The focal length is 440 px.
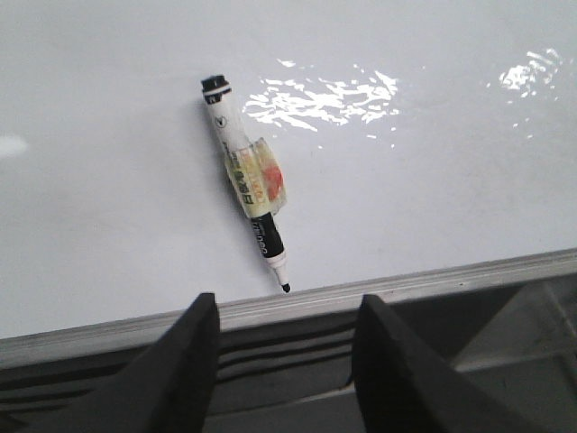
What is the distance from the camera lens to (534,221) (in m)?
0.312

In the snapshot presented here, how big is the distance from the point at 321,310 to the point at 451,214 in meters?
0.109

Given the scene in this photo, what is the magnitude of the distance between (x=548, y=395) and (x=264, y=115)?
1136mm

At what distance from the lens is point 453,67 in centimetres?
27.4

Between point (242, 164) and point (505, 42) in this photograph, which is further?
point (505, 42)

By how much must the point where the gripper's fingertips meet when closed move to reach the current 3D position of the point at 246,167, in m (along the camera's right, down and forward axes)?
(-0.023, -0.050, 0.130)

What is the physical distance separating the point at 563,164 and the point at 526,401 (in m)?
0.971

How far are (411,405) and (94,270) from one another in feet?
0.808

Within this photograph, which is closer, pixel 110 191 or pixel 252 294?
pixel 110 191

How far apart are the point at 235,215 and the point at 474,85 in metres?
0.170

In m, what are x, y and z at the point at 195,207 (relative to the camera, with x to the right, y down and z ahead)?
(-0.058, 0.005, 0.274)

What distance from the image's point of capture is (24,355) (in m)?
0.280

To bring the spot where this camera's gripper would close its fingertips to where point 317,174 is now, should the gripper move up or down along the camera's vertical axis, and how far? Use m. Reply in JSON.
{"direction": "up", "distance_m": 0.048}

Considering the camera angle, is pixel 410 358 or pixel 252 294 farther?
pixel 252 294

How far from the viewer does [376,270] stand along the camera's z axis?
0.999 ft

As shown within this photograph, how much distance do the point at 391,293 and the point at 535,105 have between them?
0.508ft

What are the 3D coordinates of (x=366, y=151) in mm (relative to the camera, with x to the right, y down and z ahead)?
(49, -30, 280)

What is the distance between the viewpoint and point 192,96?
0.844 feet

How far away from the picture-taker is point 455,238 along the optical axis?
30.7 cm

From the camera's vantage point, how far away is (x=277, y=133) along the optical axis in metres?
0.269

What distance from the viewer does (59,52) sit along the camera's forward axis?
0.241 metres

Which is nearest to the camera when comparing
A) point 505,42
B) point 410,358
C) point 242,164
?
point 410,358

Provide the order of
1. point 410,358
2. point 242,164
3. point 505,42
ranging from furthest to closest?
point 505,42 > point 242,164 > point 410,358

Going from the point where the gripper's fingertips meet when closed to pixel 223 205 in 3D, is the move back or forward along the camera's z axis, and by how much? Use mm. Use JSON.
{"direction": "forward", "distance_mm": 161}

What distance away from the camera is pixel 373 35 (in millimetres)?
261

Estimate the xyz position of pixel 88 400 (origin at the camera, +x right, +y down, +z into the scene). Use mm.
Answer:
(-30, 30, 68)

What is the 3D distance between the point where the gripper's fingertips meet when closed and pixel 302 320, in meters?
0.195
